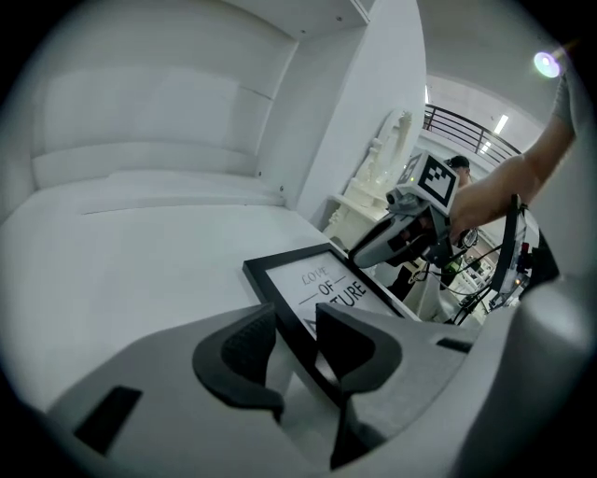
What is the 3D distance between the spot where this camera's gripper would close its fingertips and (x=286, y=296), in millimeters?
21

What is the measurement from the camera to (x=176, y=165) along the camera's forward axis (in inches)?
10.94

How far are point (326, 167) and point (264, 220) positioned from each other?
562 mm

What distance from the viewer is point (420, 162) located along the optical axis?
136mm

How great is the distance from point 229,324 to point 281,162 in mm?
370

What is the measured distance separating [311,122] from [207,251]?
1.069ft

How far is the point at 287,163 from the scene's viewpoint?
12.84 inches

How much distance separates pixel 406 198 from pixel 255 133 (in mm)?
452

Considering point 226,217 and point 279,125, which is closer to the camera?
point 226,217

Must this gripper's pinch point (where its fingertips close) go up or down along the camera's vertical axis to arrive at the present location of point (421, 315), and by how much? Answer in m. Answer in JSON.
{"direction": "down", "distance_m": 0.159}

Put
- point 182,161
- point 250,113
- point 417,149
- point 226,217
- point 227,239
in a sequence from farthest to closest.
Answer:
point 417,149
point 250,113
point 182,161
point 226,217
point 227,239

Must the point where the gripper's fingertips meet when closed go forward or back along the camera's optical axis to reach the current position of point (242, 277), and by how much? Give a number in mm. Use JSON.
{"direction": "forward", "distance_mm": 29}

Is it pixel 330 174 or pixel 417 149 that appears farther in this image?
pixel 417 149

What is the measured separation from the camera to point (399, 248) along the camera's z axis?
0.551ft

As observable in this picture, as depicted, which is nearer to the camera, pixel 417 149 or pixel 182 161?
pixel 182 161

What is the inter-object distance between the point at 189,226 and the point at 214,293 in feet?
0.36

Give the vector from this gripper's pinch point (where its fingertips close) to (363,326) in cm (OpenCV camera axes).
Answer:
(2.5, -0.9, -5.0)

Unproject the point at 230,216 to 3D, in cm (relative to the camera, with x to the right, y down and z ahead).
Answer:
(-11.3, -3.6, 22.4)

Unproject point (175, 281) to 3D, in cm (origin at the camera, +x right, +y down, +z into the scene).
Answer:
(-11.2, 4.1, 10.3)

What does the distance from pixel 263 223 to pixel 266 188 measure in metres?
0.17

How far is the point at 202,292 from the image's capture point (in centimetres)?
10.8

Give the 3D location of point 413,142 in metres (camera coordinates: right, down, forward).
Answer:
(1.425, -1.172, 1.246)

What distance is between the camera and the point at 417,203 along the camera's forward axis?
153 millimetres

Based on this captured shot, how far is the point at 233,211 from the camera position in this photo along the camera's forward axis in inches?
9.38

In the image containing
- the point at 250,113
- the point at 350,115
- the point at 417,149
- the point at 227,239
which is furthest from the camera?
the point at 417,149

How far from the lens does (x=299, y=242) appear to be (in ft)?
0.78

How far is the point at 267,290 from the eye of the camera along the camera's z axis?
121mm
